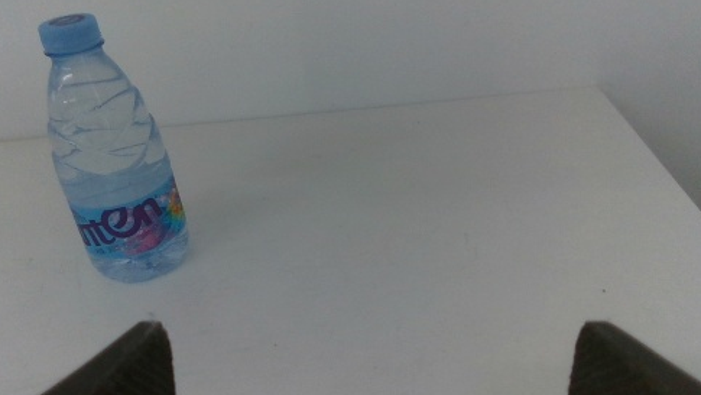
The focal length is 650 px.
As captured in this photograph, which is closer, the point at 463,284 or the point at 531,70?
the point at 463,284

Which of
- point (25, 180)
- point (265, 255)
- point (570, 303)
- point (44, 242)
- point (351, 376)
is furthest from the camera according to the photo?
point (25, 180)

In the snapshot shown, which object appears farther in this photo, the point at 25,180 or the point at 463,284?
the point at 25,180

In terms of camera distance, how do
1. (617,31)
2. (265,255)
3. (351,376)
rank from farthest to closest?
1. (617,31)
2. (265,255)
3. (351,376)

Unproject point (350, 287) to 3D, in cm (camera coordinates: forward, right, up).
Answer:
(39.7, 0.0, -5.5)

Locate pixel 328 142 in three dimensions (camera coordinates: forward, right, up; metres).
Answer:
(0.580, -0.019, 0.049)

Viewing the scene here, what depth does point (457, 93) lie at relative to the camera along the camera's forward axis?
2.070ft

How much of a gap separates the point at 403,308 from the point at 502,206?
0.425 feet

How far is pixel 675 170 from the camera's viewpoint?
0.679 m

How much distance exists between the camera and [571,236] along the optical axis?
1.392 ft

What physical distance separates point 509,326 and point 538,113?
29.1 centimetres

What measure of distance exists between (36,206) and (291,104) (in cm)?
24.5

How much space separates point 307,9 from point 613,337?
51.9 cm

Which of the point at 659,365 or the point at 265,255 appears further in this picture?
the point at 265,255

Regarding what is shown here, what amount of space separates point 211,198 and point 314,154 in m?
0.102

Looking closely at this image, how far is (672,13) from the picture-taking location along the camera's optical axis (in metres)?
0.597

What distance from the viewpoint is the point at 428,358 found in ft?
1.115

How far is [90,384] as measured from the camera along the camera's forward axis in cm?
9.1

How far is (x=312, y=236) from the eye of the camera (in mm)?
450

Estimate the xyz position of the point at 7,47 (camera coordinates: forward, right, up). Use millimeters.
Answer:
(595, -316, 139)

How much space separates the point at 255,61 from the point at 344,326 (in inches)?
12.75

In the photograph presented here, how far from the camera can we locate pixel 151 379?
105mm

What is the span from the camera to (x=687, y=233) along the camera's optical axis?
1.370 feet
